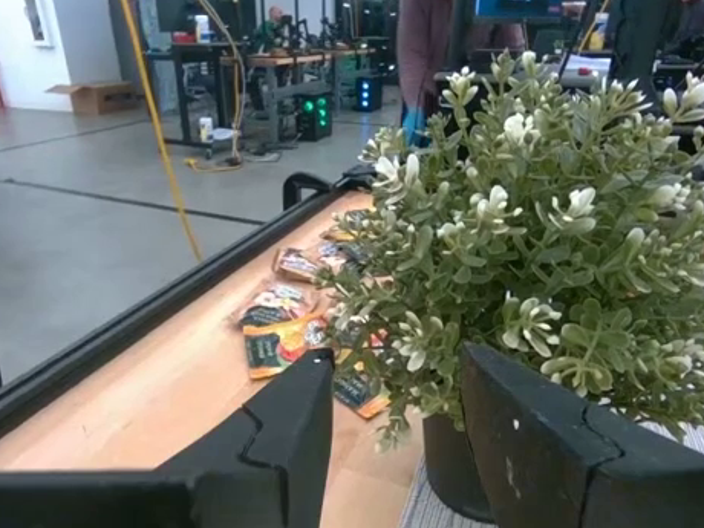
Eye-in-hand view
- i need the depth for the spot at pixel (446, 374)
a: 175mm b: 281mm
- a
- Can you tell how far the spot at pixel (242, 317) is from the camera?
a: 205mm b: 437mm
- b
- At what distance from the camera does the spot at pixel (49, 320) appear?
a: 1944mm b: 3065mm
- a
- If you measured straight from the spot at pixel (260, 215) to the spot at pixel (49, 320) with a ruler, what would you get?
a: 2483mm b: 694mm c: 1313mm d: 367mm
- c
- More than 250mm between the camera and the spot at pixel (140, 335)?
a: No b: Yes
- b
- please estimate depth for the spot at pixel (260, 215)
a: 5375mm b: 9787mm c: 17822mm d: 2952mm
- d
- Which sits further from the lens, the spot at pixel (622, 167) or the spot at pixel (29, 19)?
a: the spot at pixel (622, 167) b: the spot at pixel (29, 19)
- b
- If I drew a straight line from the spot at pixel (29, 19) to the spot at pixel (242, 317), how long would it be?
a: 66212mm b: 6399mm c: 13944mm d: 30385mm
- b
